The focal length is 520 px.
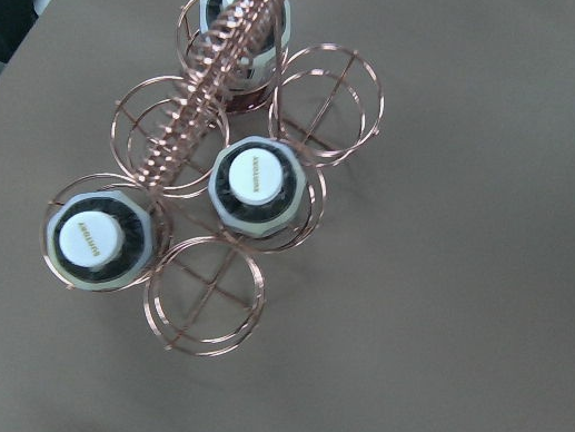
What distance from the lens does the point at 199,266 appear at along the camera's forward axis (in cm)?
49.4

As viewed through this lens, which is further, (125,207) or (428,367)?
(428,367)

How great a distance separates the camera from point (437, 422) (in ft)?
1.60

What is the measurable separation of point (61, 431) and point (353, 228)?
338 mm

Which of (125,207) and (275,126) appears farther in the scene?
(275,126)

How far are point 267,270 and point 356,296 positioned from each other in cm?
8.8

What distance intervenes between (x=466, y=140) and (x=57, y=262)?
1.207 feet

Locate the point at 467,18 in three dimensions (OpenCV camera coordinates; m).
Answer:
(0.172, -0.189, 0.489)

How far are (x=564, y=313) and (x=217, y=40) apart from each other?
15.59 inches

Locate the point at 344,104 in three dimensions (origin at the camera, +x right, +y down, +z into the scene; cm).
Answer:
(5.4, -10.7, 49.2)

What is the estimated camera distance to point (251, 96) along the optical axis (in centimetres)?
47.8

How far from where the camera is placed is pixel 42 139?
49.9 cm

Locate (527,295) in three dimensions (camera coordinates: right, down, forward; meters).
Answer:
(0.225, 0.075, 0.486)

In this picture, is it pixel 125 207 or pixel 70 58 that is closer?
pixel 125 207

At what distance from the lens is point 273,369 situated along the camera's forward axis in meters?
0.49

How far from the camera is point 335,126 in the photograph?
49.2 centimetres

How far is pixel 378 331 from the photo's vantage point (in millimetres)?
490

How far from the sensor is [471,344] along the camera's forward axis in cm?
48.7

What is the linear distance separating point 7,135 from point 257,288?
0.934ft

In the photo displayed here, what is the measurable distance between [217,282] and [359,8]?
295 millimetres

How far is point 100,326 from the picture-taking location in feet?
1.63
